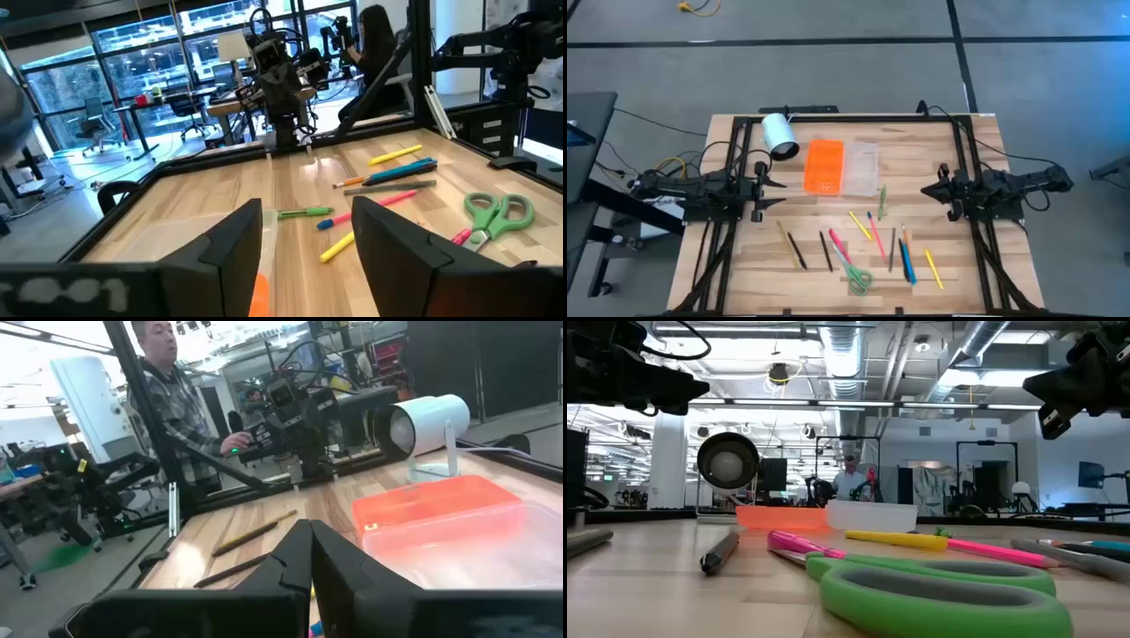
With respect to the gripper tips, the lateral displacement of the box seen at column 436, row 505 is 24.5 centimetres right.
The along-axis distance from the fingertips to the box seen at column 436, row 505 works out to 33.6 centimetres.
